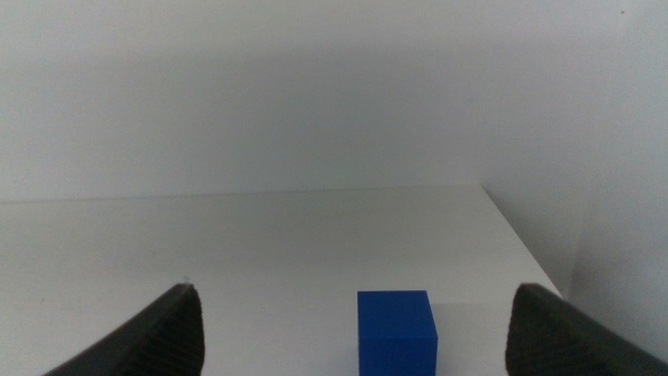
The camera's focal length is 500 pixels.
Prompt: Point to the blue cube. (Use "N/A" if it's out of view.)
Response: (396, 337)

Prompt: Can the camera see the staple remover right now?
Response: No.

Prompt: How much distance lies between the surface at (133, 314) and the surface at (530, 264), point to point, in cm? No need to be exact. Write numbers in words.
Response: Thirty-seven centimetres.

